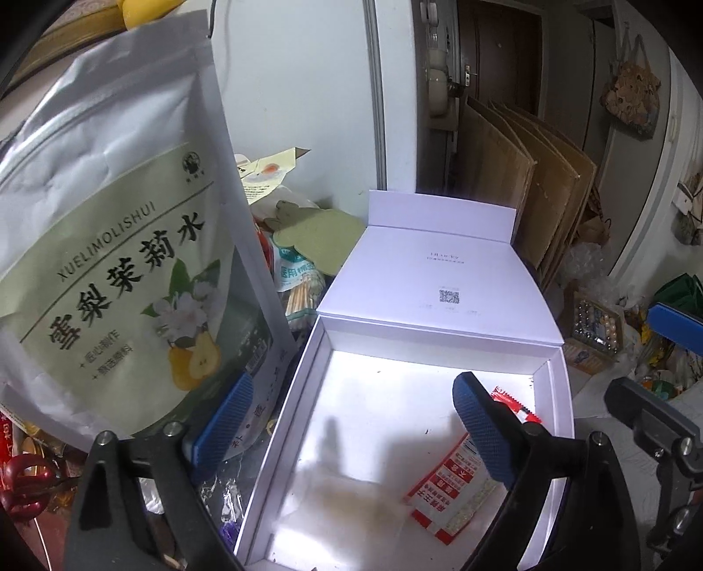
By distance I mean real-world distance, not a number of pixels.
The distance of the spot at 484,149 from the spot at 381,109 is about 319 mm.
The distance from the camera to the spot at 168,376 comes out to 121 mm.
From the camera's viewpoint, the farther of the spot at 484,149 and the spot at 381,109 is the spot at 484,149.
The 3D distance between the spot at 548,333 and the spot at 530,233 comes to 308 mm.
From where the picture was taken, the spot at 530,233 is about 408 mm away.
The spot at 168,376 and the spot at 141,190 are 98 mm apart.
In camera coordinates, the spot at 141,190 has a depth of 82 mm.
